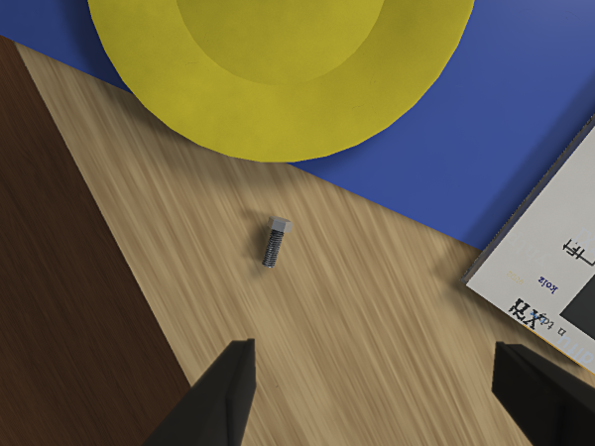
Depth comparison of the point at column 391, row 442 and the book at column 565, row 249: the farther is the point at column 391, row 442.
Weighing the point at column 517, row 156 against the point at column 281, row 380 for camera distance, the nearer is the point at column 517, row 156.
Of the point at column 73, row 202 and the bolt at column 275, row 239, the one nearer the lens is the bolt at column 275, row 239.
